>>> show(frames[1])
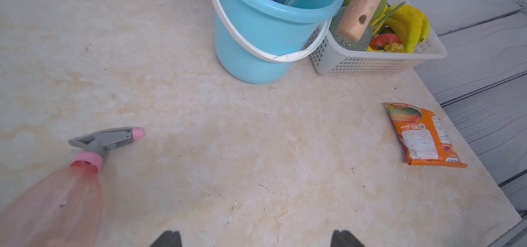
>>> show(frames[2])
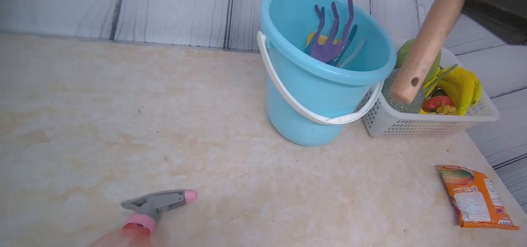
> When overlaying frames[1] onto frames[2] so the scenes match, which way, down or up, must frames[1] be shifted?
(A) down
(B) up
A
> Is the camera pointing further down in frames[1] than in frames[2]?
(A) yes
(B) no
A
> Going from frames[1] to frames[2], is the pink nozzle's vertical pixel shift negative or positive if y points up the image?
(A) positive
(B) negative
B
